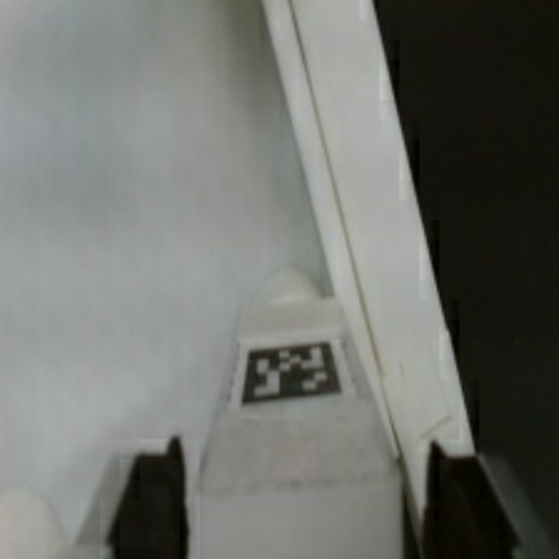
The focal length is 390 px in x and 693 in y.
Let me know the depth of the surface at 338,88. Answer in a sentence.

Measured from the camera, the surface at 338,88 is 0.111 m away.

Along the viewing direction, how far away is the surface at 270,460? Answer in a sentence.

The surface at 270,460 appears at a camera distance of 0.063 m.

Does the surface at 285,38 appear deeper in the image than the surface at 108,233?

No

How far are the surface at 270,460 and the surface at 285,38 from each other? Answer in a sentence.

The straight-line distance between the surface at 270,460 and the surface at 285,38 is 0.071 m.

